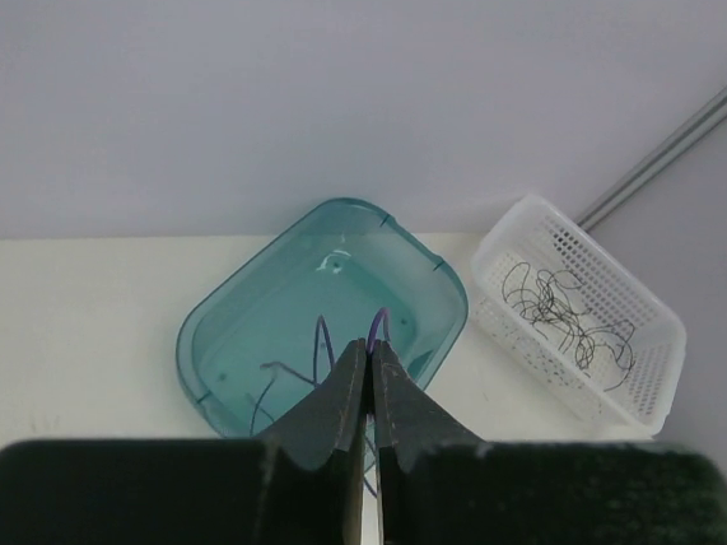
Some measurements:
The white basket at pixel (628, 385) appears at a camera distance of 80 cm.
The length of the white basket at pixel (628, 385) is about 36 cm.
